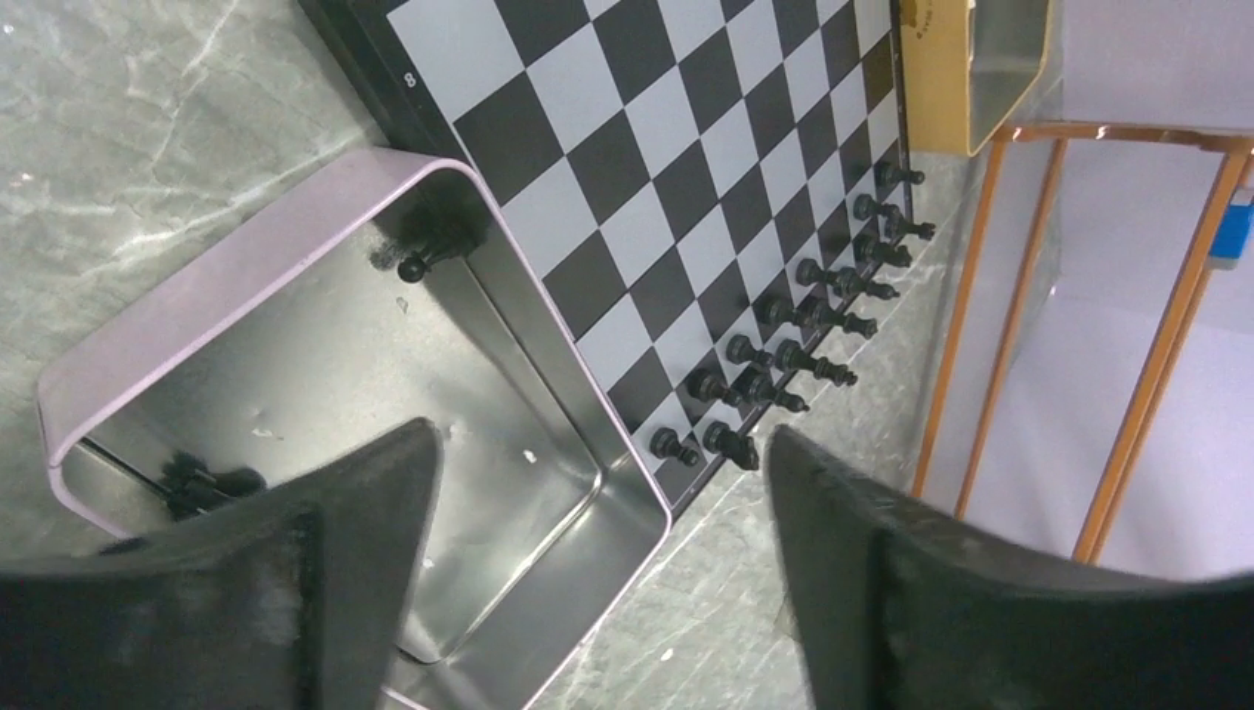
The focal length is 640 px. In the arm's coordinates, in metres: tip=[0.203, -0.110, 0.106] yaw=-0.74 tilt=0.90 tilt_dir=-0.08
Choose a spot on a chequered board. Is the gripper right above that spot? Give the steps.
Chequered board: at (672, 126)
Spot straight below the gripper: (401, 329)
Offset right in the picture ≈ 0.114 m
Offset up in the picture ≈ 0.062 m
Picture right, in the arm's axes = (cos(yaw), sin(yaw)) = (cos(-0.74), sin(-0.74)) = (0.738, -0.674)
Picture up, in the arm's axes = (-sin(yaw), cos(yaw)) = (0.674, 0.738)
Move = offset right · picture right + offset up · picture up = 0.114 · (0.738, -0.674) + 0.062 · (0.674, 0.738) = (0.126, -0.031) m
Goal = tip + move = (0.203, -0.110) + (0.126, -0.031) = (0.329, -0.141) m
Distance to move = √(0.126² + (-0.031)²) = 0.130 m
Lined up (within 0.02 m)? 0.130 ≥ 0.02, so no
